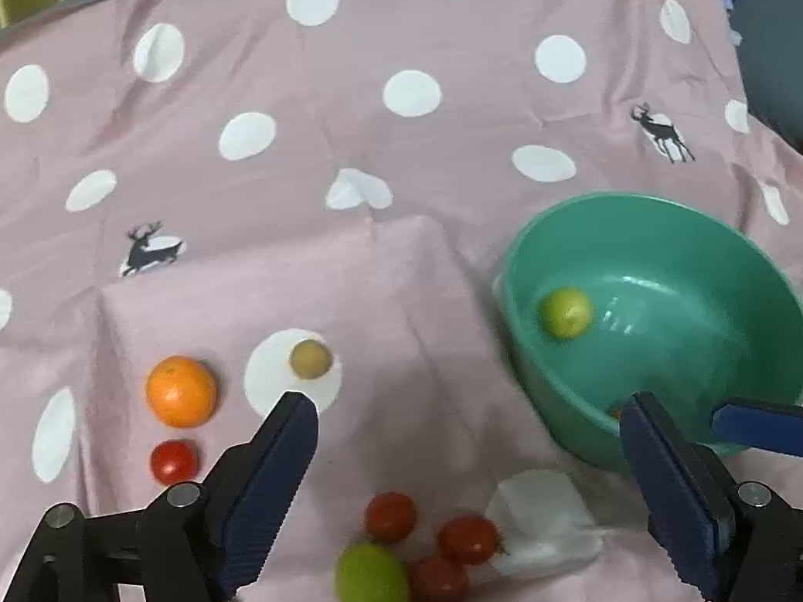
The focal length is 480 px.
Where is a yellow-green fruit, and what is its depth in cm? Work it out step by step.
Pixel: (565, 312)
Edges: (541, 322), (591, 304)
Size in pixels = √((591 - 541)² + (322 - 304)²) = 53 px
Physical size ≈ 3.7 cm
Distance = focal length × physical size / size in pixels = 480 × 3.7 / 53 = 33.5 cm
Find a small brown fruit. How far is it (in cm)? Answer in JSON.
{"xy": [310, 358], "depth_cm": 28.8}
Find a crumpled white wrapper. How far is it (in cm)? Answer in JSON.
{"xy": [542, 523], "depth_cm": 21.9}
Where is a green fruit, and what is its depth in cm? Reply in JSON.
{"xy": [372, 588], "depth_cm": 18.2}
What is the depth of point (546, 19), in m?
0.574
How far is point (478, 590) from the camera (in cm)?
20.4
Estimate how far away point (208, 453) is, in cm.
24.9
